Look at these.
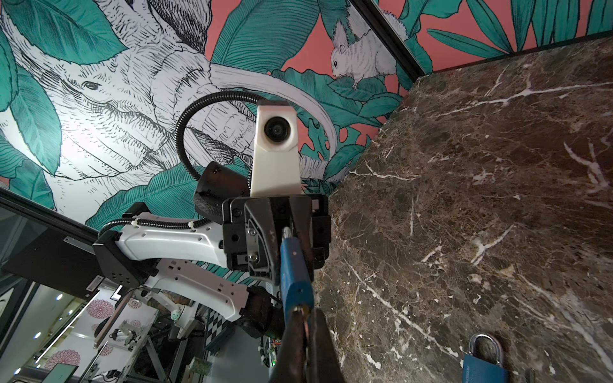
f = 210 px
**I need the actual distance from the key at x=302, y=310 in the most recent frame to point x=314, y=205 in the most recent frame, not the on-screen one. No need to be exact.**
5 inches

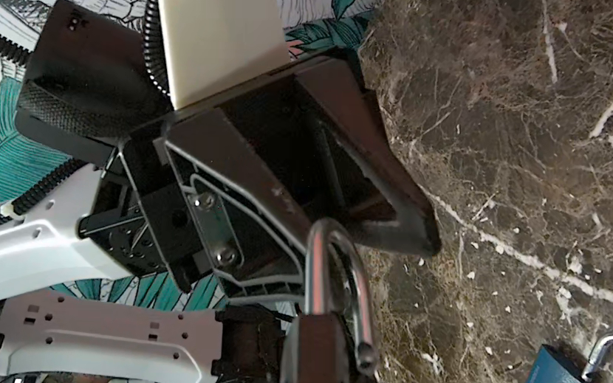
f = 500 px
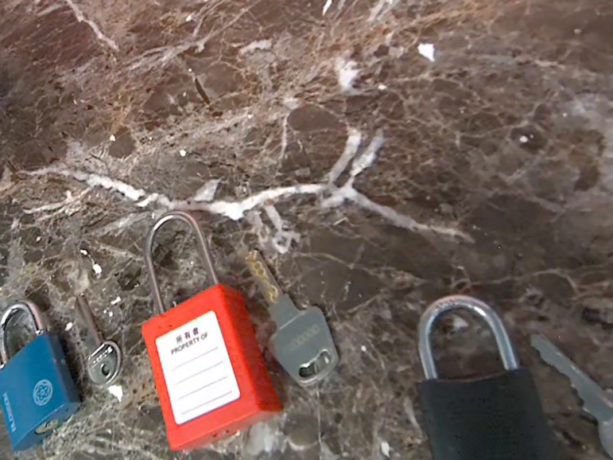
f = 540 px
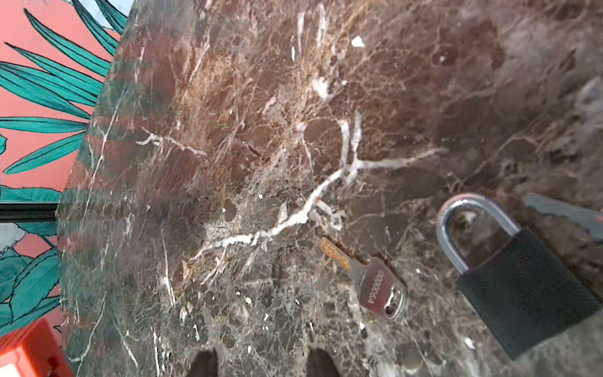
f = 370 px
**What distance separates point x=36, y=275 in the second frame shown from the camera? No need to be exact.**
13 inches

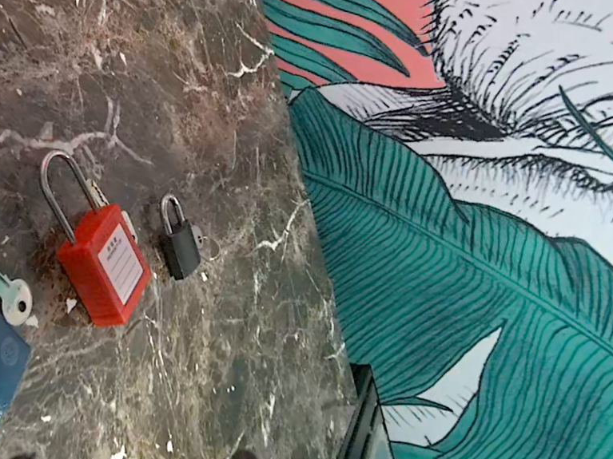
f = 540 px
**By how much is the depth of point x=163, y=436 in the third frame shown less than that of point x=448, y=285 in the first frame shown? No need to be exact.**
4 inches

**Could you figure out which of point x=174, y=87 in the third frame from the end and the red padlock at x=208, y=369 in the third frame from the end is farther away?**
point x=174, y=87 in the third frame from the end

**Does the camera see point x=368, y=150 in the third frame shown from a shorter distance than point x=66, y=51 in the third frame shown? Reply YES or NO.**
YES

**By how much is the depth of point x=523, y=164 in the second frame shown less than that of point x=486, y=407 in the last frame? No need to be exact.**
16 inches

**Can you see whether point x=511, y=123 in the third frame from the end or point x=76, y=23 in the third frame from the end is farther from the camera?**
point x=76, y=23 in the third frame from the end

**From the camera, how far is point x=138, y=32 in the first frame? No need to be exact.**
22 inches

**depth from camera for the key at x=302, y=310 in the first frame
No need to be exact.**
3 inches

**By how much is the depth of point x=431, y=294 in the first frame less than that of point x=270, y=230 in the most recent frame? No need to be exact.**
9 inches

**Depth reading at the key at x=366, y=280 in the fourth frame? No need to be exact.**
7 inches

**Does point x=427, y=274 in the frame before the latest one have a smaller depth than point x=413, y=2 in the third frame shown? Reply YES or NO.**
YES

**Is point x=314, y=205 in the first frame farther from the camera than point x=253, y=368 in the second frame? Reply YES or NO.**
NO

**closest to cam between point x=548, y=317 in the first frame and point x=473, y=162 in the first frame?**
point x=548, y=317 in the first frame

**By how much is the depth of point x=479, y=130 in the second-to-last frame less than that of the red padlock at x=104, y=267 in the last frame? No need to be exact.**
4 inches

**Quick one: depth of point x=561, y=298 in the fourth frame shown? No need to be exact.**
5 inches

